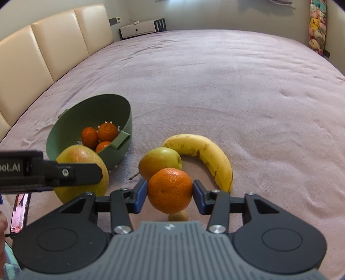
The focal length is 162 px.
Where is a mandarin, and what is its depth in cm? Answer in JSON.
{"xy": [169, 190], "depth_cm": 12.4}
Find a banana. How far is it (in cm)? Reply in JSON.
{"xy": [206, 157], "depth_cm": 25.3}
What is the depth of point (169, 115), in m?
0.377
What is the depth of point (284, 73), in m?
0.454
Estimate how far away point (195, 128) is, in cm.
33.2
